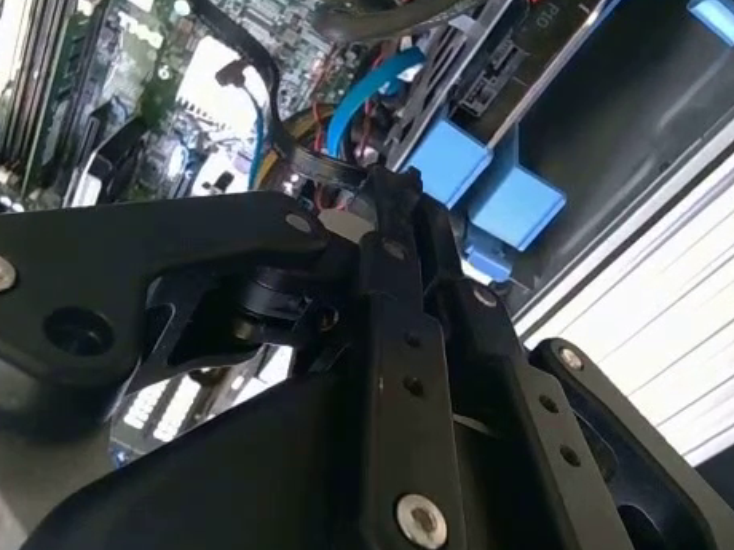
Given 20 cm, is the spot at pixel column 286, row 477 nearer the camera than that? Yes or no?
yes
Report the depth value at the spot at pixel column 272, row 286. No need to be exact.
~11 cm
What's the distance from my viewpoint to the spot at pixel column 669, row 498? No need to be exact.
~10 cm
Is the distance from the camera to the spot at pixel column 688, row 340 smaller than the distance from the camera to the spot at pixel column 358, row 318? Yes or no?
no
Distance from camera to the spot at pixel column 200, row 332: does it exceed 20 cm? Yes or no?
no
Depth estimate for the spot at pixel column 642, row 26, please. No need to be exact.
~26 cm
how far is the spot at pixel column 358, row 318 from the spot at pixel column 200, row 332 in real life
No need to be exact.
~3 cm
